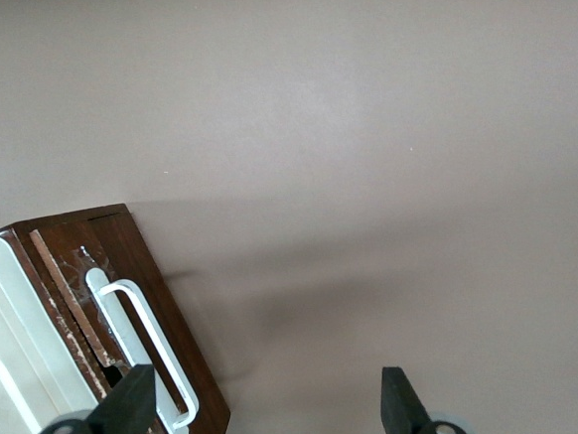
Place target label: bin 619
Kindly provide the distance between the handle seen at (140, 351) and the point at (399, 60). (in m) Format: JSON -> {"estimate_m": 0.461}
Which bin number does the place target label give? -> Bin 619
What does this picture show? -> It shows a worn dark brown wooden piece with a white handle against a plain greyish-beige surface, with two black gripper fingers at the bottom edge.
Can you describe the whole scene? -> A plain greyish-beige surface fills most of the view, with soft shadows across its lower half. At the lower left is a tilted, worn dark brown wooden piece with a white handle and a pale panel beside it. Two black gripper fingers reach in from the bottom edge.
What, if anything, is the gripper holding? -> The gripper isn't holding anything.
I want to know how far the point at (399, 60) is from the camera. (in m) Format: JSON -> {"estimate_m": 0.497}
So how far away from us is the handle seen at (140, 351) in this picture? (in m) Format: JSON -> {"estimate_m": 0.392}
